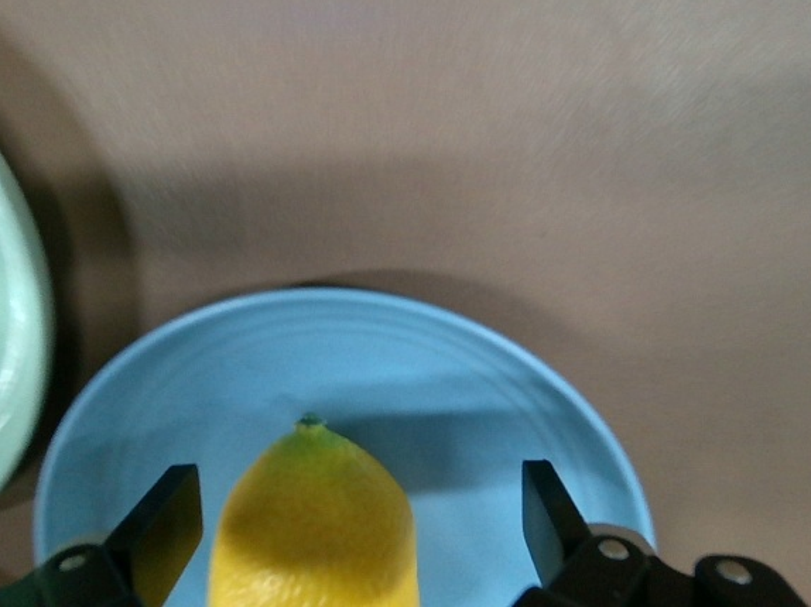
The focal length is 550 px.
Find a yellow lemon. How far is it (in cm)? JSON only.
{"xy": [318, 521], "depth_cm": 13.7}
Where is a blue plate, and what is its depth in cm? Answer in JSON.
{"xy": [509, 395], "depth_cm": 16.6}
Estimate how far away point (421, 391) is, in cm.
17.3
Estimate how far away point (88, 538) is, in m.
0.18
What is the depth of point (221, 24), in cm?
16.0
